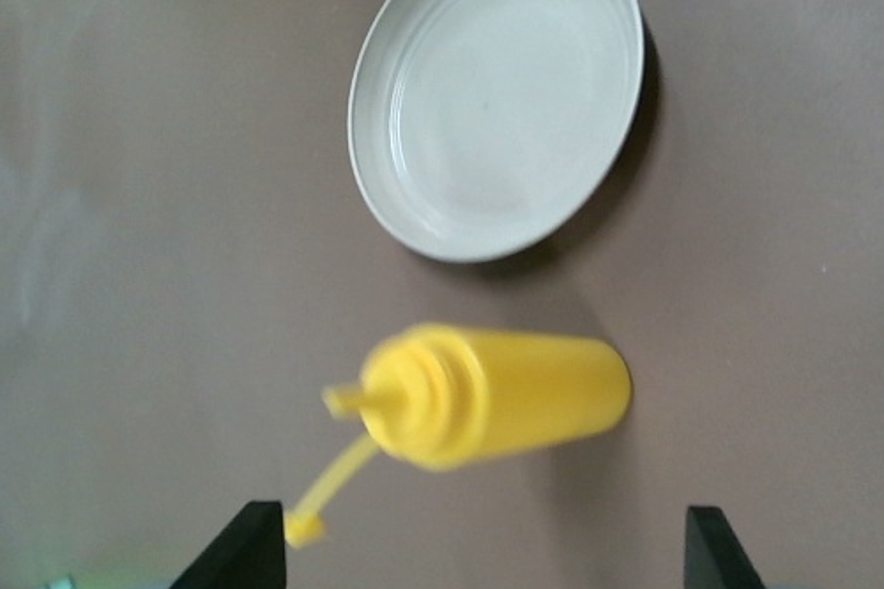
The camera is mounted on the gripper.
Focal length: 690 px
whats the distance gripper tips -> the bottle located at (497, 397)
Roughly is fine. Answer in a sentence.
Right now, the bottle located at (497, 397) is 3 in from the gripper tips.
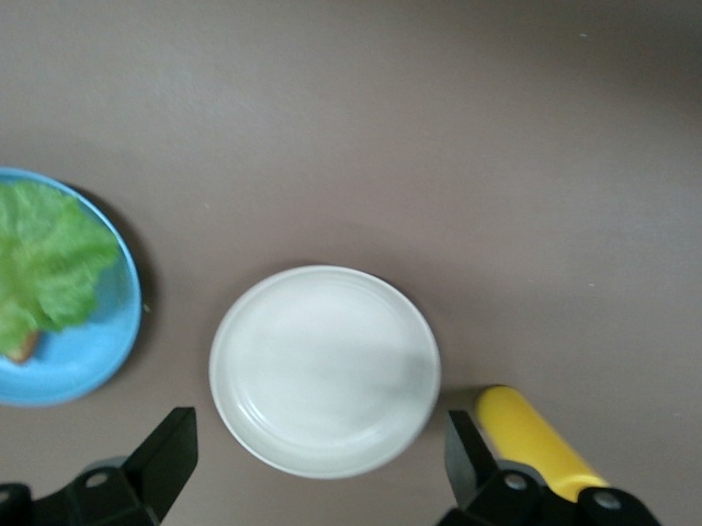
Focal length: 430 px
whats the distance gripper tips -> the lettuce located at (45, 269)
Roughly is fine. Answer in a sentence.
Right now, the lettuce located at (45, 269) is 12 in from the gripper tips.
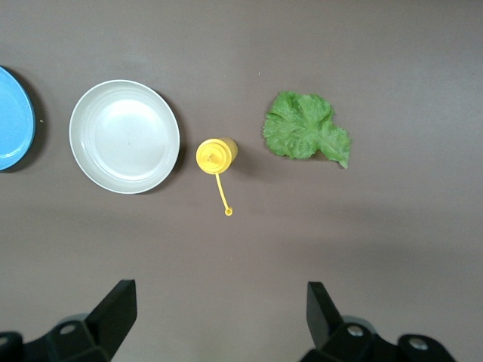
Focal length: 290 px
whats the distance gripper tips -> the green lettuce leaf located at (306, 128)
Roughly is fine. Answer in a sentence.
Right now, the green lettuce leaf located at (306, 128) is 15 in from the gripper tips.
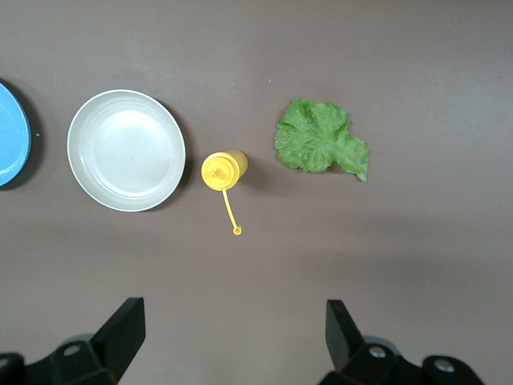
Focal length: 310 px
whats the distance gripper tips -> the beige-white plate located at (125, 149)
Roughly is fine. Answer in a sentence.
Right now, the beige-white plate located at (125, 149) is 17 in from the gripper tips.
